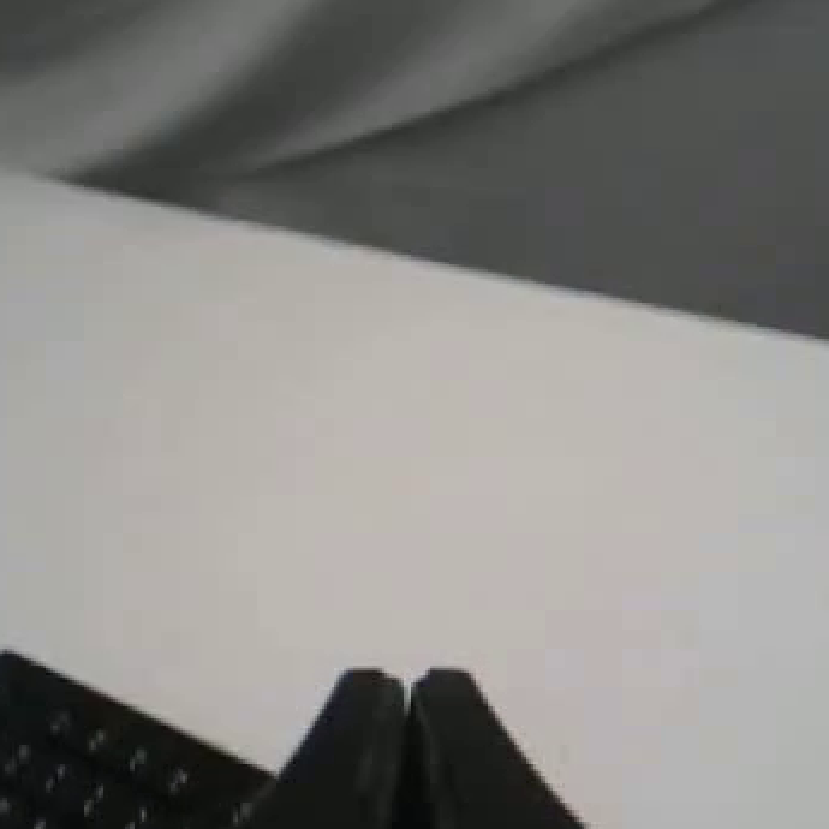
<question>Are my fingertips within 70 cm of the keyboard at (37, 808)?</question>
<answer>yes</answer>
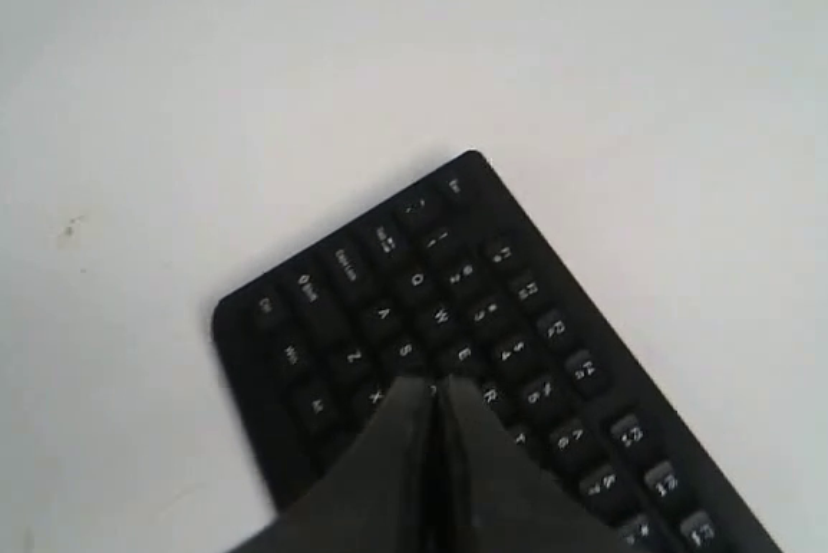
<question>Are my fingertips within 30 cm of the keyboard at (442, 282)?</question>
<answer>yes</answer>
